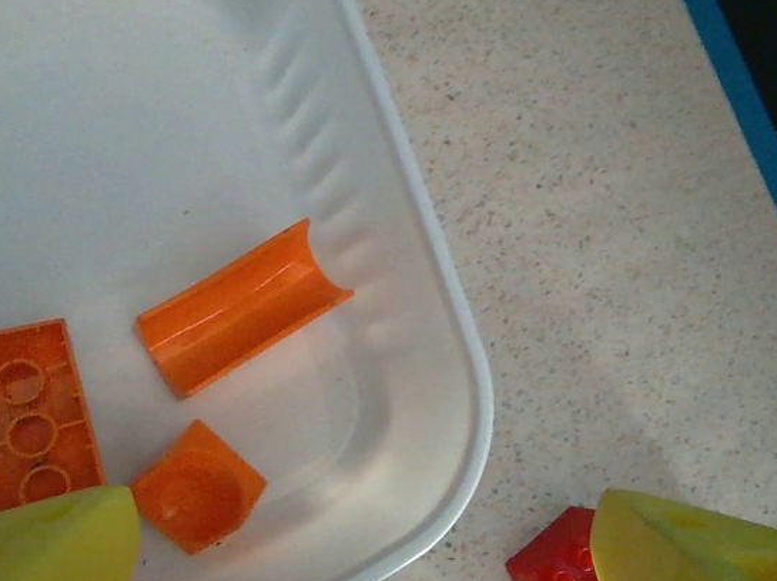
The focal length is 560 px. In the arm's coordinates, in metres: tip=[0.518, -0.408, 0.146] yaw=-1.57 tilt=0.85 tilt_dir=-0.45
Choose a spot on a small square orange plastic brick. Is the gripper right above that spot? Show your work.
Small square orange plastic brick: at (200, 493)
Where the gripper would land: (226, 491)
Gap right in the picture ≈ -0.008 m
Gap up in the picture ≈ 0.000 m
Picture right, in the arm's axes = (cos(yaw), sin(yaw)) = (cos(-1.57), sin(-1.57)) = (0.001, -1.000)
Picture up, in the arm's axes = (-sin(yaw), cos(yaw)) = (1.000, 0.001)
Move = gap right × picture right + gap up × picture up = -0.008 × (0.001, -1.000) + 0.000 × (1.000, 0.001) = (0.000, 0.008) m
Goal = tip + move = (0.518, -0.408) + (0.000, 0.008) = (0.518, -0.400) m
Length of the move = √(0.000² + 0.008²) = 0.008 m
Lined up (within 0.02 m)? 0.008 < 0.02, so yes
